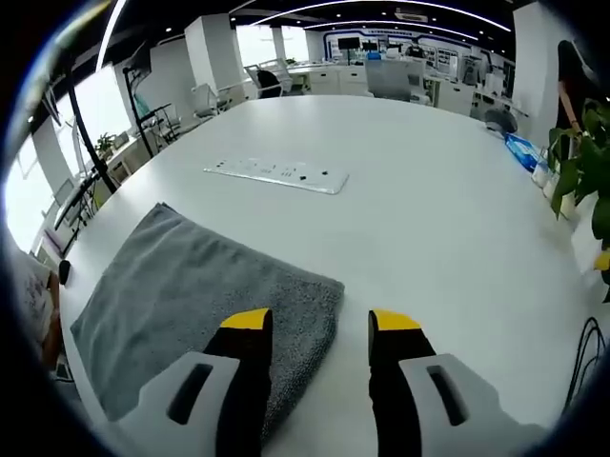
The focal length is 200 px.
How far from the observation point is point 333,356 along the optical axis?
131mm

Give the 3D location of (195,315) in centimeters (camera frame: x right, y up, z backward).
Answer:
(-12.1, -9.5, -16.0)

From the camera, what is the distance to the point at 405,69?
4.913 feet

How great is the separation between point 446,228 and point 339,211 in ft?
0.435

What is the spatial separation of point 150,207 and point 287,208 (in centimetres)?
31.5

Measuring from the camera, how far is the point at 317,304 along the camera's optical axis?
0.537 ft

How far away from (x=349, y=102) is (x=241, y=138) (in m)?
0.391

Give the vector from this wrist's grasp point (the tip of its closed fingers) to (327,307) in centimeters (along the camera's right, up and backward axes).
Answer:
(-0.1, -1.6, -2.9)

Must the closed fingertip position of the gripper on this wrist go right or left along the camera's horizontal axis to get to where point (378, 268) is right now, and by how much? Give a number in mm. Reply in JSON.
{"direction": "right", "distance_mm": 49}

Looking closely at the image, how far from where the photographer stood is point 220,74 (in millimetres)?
2949

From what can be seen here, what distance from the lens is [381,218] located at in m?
0.224

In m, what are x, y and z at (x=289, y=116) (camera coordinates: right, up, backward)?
(-0.078, 0.311, -0.535)

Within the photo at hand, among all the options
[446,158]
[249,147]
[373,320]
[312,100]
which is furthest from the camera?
[312,100]

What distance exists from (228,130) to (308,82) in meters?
2.413

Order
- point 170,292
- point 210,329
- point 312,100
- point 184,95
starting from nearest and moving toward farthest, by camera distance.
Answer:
point 210,329 < point 170,292 < point 312,100 < point 184,95

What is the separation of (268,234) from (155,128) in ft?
7.652

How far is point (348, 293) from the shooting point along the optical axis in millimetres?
168

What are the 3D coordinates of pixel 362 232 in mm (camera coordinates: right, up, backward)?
(51, -12, -213)

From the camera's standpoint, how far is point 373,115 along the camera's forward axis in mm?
480

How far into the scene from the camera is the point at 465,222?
0.202m

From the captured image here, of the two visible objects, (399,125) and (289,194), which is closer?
(289,194)

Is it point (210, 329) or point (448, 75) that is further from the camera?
point (448, 75)

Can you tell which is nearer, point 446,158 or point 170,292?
point 170,292

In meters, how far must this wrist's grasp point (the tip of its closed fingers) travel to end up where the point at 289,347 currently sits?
0.058

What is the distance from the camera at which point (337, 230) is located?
0.218m

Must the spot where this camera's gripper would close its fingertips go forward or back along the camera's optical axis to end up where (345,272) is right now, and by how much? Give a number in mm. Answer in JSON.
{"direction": "forward", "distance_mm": 55}

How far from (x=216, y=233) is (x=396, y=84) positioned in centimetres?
219.1
